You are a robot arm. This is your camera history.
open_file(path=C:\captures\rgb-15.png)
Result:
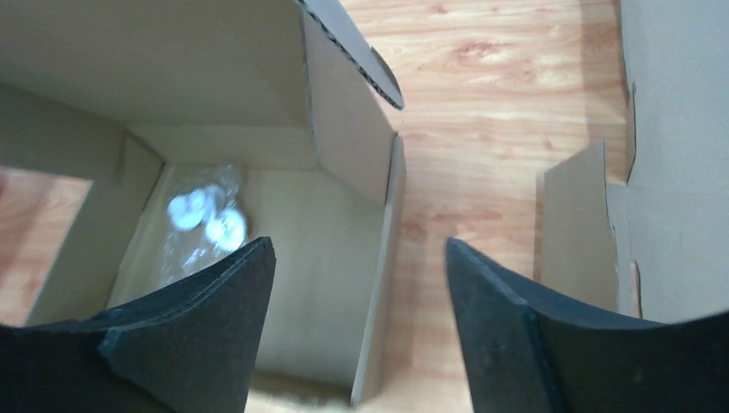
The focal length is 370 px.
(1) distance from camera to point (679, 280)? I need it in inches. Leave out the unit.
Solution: 9.9
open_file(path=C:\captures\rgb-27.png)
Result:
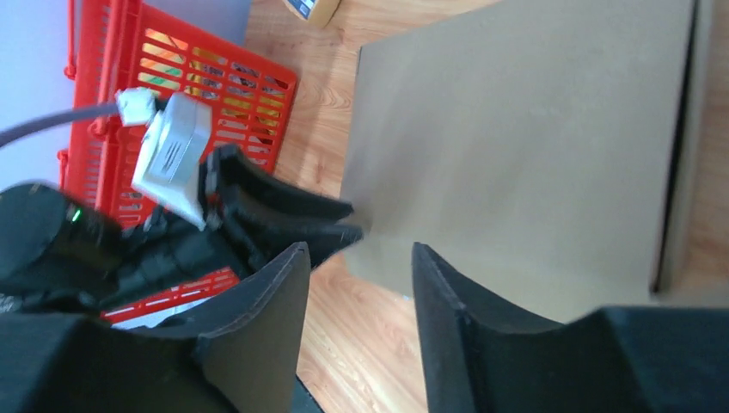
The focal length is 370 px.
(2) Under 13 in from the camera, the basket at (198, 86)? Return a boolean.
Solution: False
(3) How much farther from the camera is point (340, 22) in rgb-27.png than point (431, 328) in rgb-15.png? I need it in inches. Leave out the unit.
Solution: 8.1
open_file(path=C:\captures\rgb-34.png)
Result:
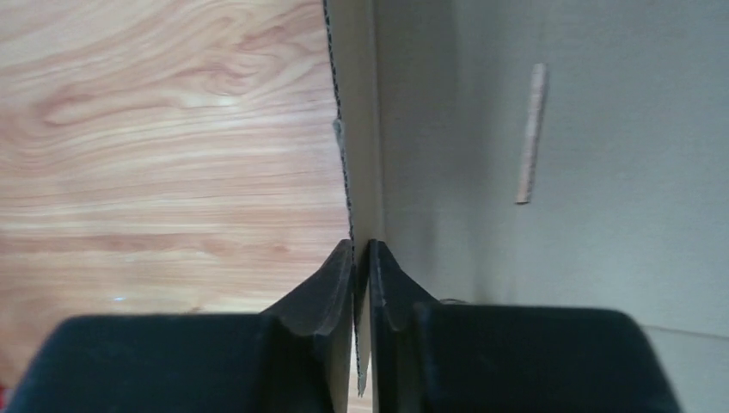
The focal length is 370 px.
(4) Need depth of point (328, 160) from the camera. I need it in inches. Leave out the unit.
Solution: 7.2
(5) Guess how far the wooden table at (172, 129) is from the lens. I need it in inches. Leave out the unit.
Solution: 7.9
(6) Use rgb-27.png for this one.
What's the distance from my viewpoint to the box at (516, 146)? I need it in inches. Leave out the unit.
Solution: 9.7
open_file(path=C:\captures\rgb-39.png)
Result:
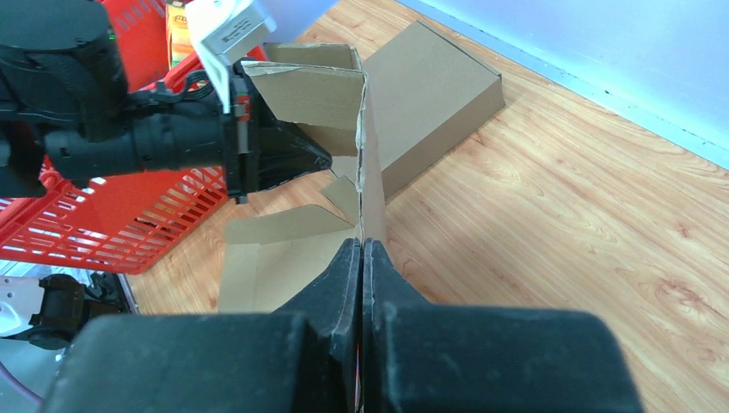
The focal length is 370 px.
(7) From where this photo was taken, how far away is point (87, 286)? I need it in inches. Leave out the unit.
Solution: 24.2
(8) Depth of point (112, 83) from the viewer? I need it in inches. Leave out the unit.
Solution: 8.3
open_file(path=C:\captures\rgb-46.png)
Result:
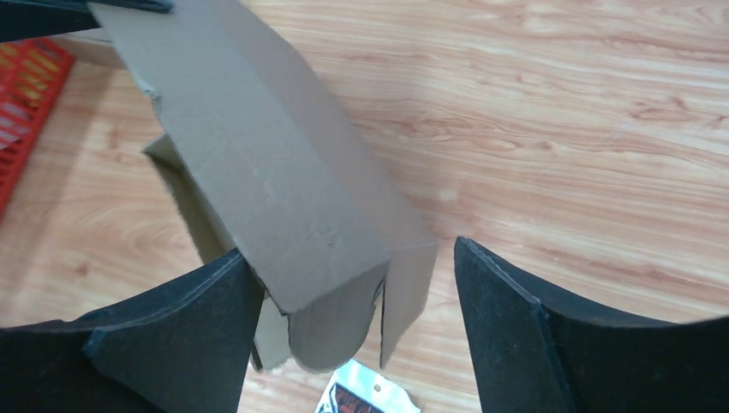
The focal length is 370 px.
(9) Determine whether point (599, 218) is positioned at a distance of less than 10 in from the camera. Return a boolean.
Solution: False
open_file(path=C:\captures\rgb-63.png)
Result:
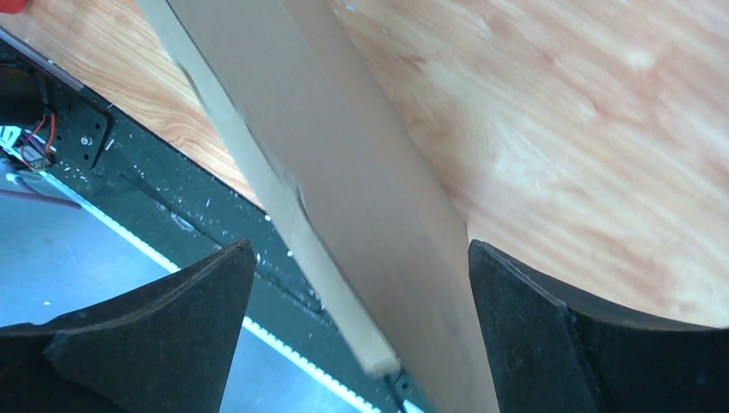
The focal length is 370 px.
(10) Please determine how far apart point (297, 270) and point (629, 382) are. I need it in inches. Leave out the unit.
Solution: 14.0
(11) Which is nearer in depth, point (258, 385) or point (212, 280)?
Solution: point (212, 280)
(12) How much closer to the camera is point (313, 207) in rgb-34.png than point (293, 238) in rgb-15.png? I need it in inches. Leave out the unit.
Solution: 4.8
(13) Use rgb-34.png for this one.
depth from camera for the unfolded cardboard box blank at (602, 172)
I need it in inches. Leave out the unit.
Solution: 5.9
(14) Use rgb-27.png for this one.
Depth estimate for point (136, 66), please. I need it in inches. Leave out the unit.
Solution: 15.2
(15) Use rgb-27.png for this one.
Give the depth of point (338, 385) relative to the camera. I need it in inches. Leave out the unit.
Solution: 18.2
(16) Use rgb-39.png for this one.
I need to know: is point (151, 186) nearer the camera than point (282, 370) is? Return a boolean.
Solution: False
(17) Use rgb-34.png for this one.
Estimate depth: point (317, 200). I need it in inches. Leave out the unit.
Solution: 7.7
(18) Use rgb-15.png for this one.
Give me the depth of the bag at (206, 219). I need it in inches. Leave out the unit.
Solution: 13.3
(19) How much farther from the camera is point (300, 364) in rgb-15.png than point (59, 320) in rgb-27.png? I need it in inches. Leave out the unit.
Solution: 9.7
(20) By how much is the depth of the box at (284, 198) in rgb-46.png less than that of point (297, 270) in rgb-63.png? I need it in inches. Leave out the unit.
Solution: 10.3
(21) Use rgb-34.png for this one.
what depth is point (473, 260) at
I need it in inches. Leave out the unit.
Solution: 7.3
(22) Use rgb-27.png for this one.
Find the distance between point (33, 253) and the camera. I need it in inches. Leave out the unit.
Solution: 7.6
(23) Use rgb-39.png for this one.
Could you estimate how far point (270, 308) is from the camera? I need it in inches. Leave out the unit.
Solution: 20.7
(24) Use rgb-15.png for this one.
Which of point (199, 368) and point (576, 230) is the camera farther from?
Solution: point (576, 230)
